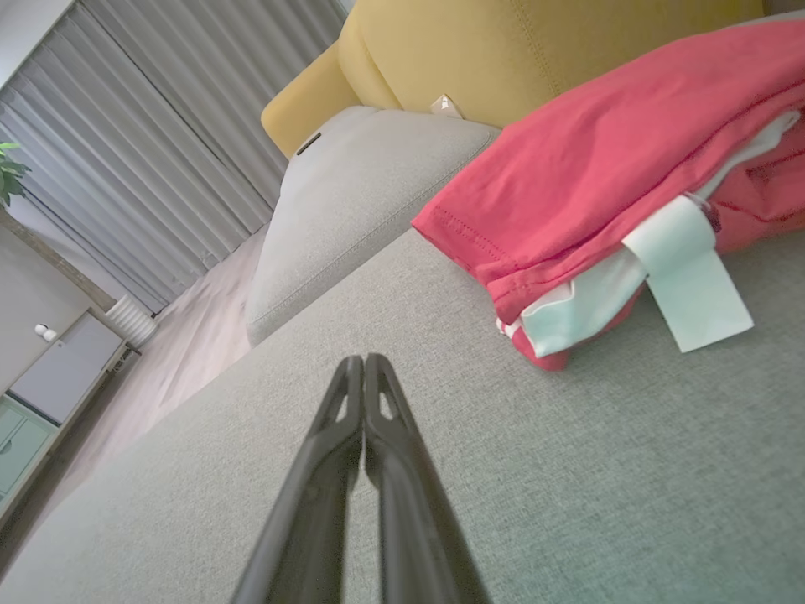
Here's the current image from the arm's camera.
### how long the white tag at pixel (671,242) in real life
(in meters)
0.054 meters.

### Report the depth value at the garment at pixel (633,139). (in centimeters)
17.1 centimeters.

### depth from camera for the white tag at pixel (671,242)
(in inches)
5.8 inches.

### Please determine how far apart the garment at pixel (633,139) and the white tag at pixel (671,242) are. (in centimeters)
5.4 centimeters.

